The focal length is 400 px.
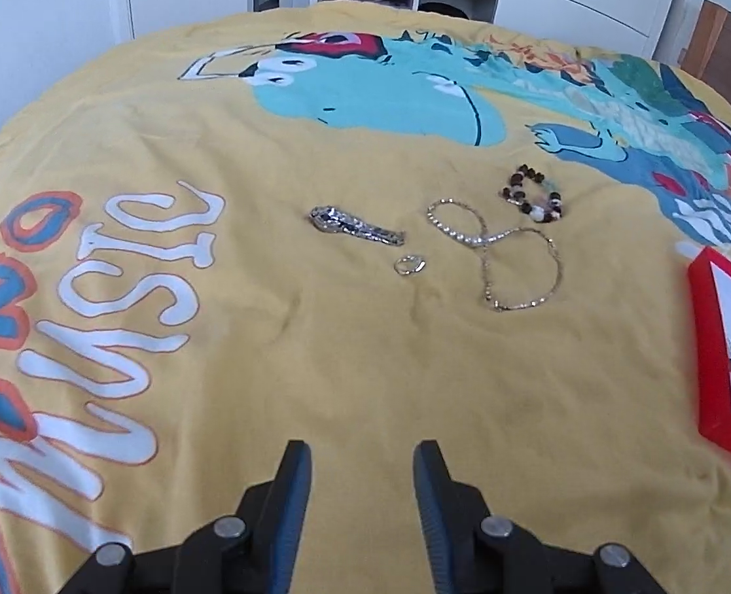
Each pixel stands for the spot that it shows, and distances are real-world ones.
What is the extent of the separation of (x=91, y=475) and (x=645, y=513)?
308 millimetres

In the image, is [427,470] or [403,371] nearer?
[427,470]

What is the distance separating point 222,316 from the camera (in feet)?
0.758

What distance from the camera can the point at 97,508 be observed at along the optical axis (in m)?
0.140

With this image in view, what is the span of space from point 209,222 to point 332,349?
0.144m

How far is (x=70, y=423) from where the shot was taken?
165mm

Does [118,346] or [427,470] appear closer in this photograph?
[427,470]

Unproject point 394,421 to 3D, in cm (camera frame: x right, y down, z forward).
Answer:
(1.5, 6.4, 20.0)

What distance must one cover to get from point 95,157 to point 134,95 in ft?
0.615

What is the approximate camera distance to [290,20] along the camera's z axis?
2.625 feet

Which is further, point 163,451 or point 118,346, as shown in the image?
point 118,346

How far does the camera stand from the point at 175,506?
5.99 inches

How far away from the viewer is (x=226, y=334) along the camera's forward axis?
0.223 meters

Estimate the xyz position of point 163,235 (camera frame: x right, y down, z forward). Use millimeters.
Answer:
(-150, -49, 271)

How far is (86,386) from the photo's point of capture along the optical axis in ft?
0.596

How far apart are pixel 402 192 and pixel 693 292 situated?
11.82 inches

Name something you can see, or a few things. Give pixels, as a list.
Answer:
- silver bracelet [356, 225]
- beaded bracelet [534, 202]
- small ring [410, 264]
- looped chain necklace [500, 253]

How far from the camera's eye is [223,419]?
187 millimetres
